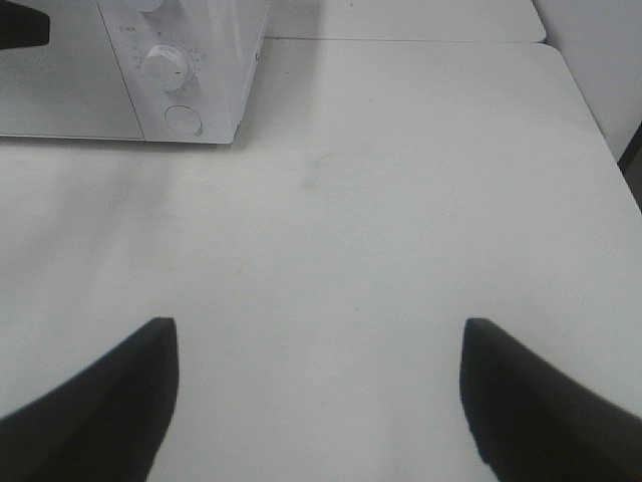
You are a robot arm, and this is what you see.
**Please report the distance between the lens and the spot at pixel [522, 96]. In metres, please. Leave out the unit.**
0.604

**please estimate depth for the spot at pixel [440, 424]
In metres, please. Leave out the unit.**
0.343

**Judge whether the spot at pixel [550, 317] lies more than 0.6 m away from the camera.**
No

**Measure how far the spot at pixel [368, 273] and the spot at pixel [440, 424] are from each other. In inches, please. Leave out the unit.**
5.2

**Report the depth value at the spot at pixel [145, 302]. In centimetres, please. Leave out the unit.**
41.2

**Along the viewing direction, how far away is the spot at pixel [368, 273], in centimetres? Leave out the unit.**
42.9

